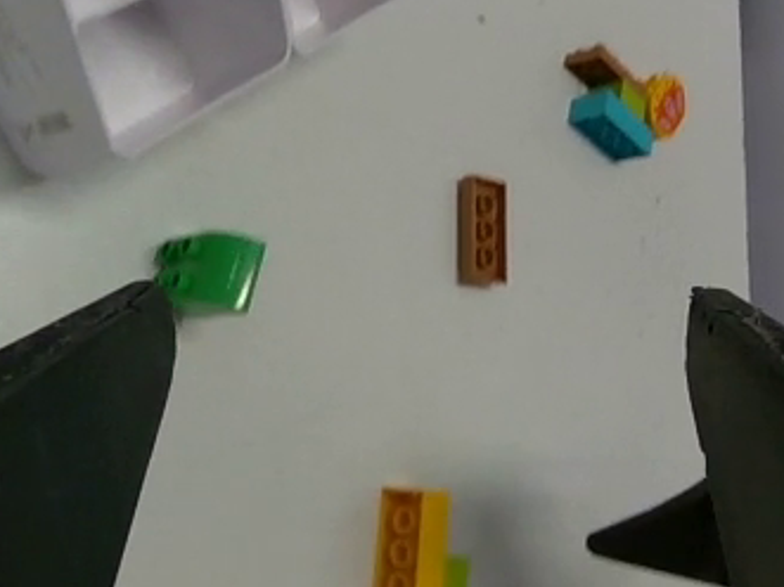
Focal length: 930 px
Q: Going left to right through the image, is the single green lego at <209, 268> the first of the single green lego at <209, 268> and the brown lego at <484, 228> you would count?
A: Yes
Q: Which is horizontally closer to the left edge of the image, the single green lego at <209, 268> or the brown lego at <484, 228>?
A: The single green lego
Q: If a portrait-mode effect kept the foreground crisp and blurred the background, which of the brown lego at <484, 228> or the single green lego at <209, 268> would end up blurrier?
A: The brown lego
